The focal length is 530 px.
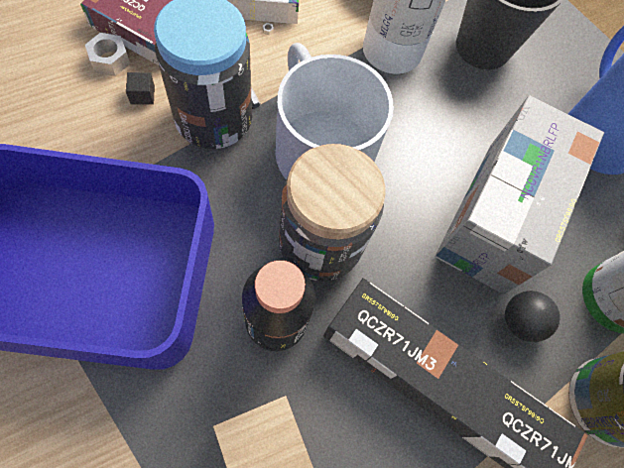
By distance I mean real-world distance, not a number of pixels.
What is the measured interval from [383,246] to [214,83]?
0.615 ft

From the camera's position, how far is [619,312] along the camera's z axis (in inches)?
16.19

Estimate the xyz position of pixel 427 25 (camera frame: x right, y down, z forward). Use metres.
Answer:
(0.099, -0.180, 0.459)

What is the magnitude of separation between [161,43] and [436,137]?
25.6 cm

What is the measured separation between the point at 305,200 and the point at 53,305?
0.22m

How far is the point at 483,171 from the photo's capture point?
438 mm

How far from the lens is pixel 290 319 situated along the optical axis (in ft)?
1.10

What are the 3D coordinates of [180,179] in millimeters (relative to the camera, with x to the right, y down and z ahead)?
(-99, -41, 401)

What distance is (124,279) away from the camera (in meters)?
0.42

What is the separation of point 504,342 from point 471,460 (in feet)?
0.31

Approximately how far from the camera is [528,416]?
0.37 metres

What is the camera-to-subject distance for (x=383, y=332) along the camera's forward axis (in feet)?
1.26

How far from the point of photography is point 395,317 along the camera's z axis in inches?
15.25

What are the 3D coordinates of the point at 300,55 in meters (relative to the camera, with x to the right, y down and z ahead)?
(-0.010, -0.144, 0.429)

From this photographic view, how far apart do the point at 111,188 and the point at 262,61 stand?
0.19 metres

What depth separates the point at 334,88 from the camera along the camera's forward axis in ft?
1.49

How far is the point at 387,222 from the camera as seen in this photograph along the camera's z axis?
0.46 m
